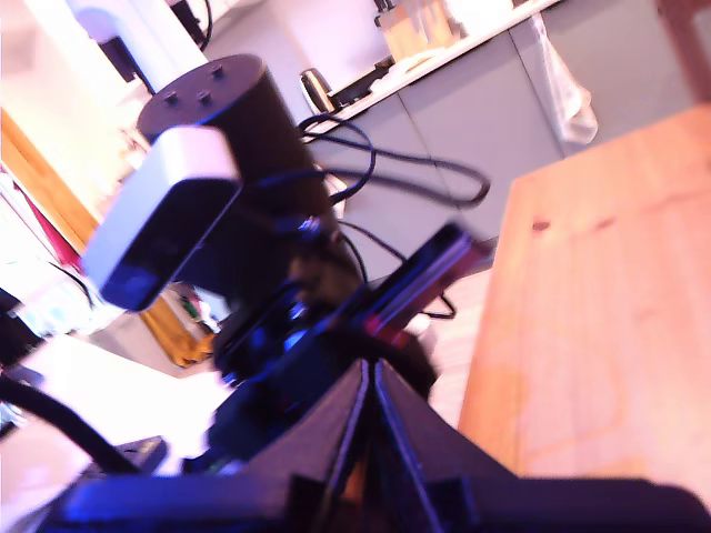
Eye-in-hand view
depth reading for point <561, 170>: 29 inches
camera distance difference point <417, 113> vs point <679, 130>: 57 inches
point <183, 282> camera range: 9 inches
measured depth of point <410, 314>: 7 inches
